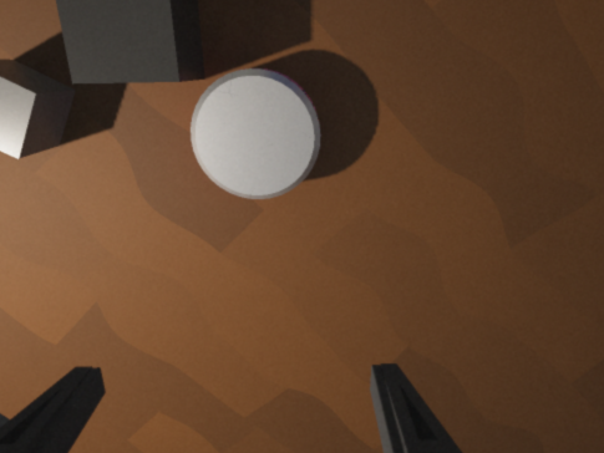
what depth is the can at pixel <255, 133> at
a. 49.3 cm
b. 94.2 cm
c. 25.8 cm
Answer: c.
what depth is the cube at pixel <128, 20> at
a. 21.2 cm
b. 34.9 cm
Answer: a.
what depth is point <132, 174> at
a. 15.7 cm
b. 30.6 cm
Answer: b.
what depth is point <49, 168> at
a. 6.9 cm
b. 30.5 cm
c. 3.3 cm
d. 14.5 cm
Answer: b.
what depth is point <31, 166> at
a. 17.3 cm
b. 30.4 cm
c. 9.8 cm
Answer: b.
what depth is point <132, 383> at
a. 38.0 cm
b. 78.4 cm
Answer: a.
